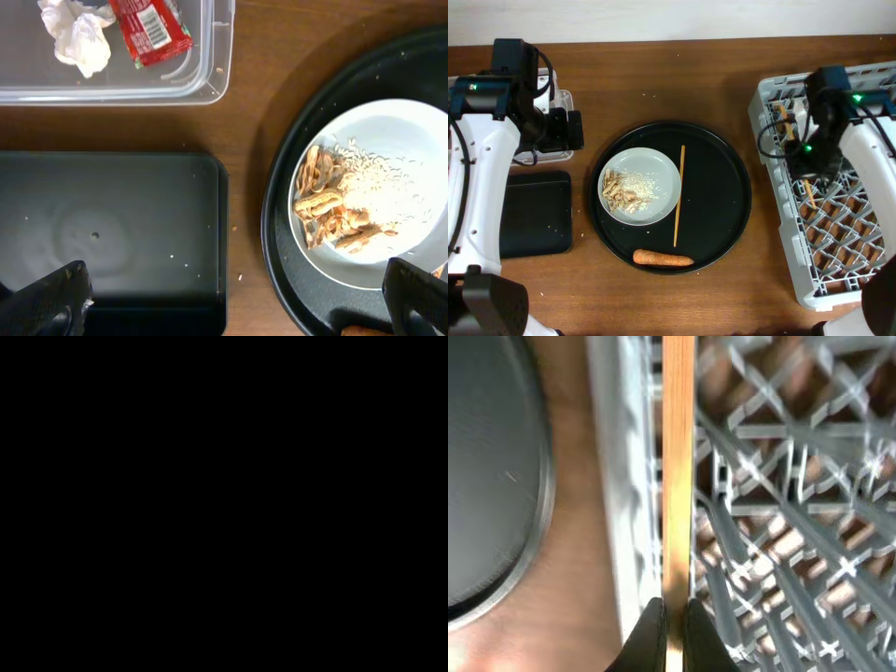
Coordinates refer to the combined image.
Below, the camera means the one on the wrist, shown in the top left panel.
straight-line distance the white scrap near (76, 37) to the flat black tray near (89, 232) = 0.185 m
depth of the surface at (156, 70) = 0.277 m
estimated depth of the surface at (344, 186) = 0.288 m
the flat black tray near (89, 232) depth from viewpoint = 0.315 m
estimated depth of the white scrap near (76, 37) = 0.235 m
depth of the red wrapper near (151, 22) = 0.254 m
